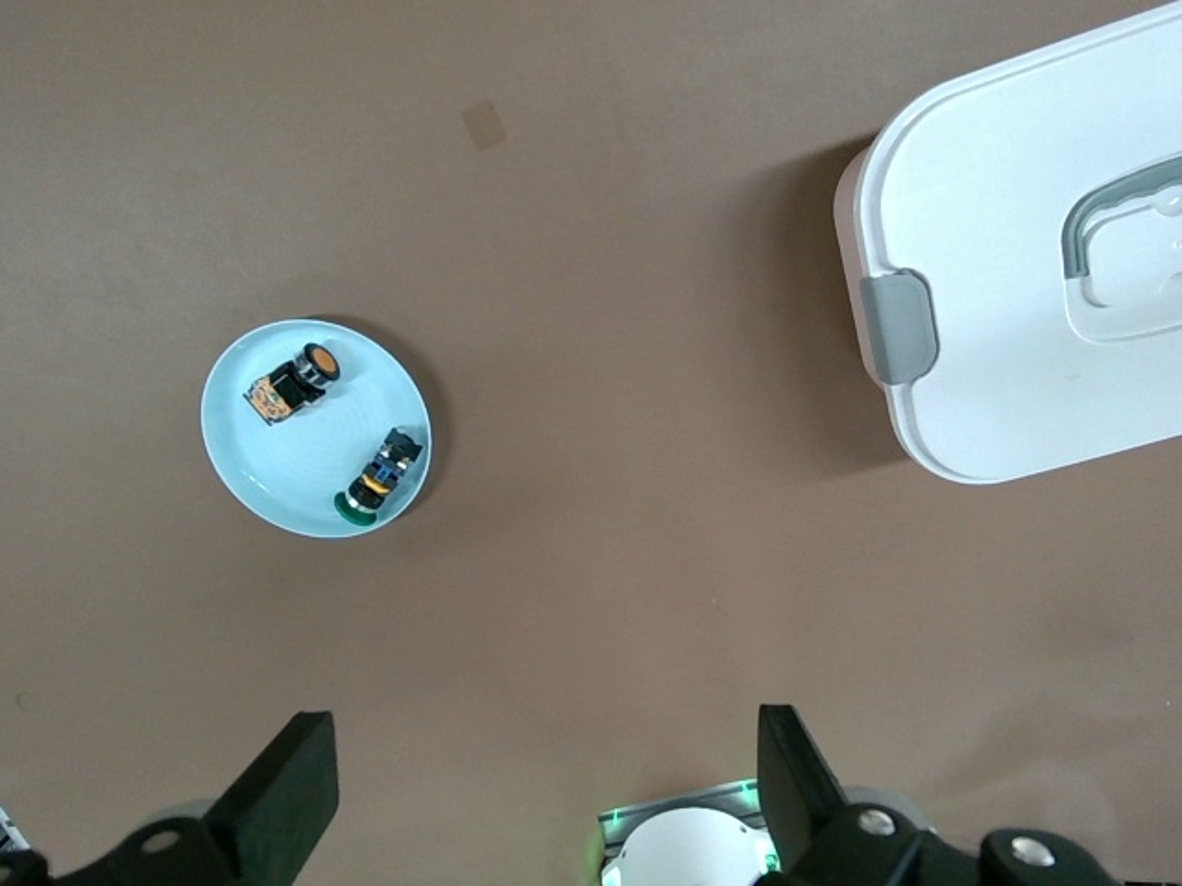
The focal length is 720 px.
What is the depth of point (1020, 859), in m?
0.093
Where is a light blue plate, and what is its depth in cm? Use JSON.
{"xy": [285, 469], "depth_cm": 60.3}
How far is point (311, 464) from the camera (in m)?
0.601
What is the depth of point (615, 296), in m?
0.556
